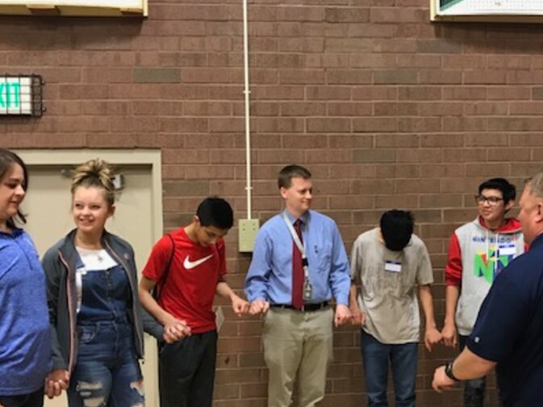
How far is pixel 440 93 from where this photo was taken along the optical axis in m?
3.74

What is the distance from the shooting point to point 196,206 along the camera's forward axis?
373cm

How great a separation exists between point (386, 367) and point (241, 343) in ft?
2.86

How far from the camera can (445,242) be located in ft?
12.2

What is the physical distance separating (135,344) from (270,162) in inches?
57.5

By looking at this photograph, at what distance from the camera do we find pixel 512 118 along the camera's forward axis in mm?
3738

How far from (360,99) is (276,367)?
161cm

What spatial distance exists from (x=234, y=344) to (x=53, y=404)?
1115 mm

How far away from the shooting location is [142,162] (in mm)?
3722

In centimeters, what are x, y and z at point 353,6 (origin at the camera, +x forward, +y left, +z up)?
(373, -48, 114)

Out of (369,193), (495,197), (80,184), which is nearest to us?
(80,184)

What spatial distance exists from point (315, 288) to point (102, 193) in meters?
1.20

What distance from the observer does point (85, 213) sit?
2.51 metres

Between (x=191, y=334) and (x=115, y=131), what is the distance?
1403 millimetres

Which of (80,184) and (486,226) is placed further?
(486,226)

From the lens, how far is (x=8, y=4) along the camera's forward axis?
3638mm

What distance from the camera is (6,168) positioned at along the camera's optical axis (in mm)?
2246

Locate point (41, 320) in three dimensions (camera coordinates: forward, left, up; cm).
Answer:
(228, 79, -41)

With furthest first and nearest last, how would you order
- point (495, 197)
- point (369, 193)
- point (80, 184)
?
point (369, 193) → point (495, 197) → point (80, 184)

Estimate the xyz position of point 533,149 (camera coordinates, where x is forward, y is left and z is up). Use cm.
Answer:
(373, -158, 33)

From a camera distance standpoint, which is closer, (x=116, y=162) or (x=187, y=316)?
(x=187, y=316)

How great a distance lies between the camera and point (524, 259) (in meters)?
1.76
